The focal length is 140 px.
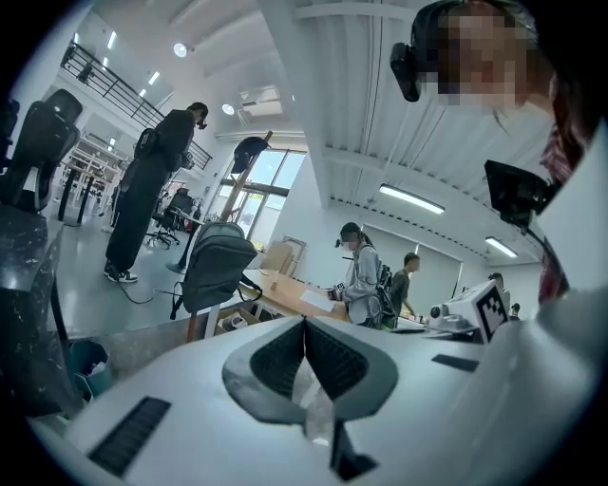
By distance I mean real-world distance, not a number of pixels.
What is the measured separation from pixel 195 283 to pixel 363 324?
1.149m

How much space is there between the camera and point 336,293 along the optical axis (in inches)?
45.33

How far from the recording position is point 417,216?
3079 millimetres

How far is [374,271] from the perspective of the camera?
1039 mm

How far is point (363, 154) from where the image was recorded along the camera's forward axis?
2024 millimetres

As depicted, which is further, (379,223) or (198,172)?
(198,172)

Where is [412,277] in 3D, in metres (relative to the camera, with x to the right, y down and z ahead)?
(2.988, 0.883, 3.322)

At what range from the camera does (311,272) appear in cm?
388.1

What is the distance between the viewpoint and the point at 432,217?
9.020 feet

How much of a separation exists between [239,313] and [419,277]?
4301mm

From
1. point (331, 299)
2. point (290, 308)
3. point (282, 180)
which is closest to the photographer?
point (290, 308)

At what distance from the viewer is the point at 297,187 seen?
14.693 ft

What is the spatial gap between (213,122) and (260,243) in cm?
611.0

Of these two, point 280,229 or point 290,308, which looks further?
point 280,229

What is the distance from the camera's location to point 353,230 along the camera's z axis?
1148 millimetres

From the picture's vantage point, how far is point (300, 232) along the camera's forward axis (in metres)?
4.184

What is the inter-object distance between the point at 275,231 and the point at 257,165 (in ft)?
10.732

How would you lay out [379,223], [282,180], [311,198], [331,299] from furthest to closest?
[282,180] > [311,198] > [379,223] > [331,299]

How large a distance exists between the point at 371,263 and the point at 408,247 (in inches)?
134.93

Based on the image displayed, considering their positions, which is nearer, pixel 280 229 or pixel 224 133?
pixel 280 229

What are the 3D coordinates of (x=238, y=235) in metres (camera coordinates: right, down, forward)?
(-0.308, -0.046, 0.655)

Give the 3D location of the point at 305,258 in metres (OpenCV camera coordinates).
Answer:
(0.063, 0.373, 3.996)

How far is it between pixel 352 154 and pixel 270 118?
4630mm
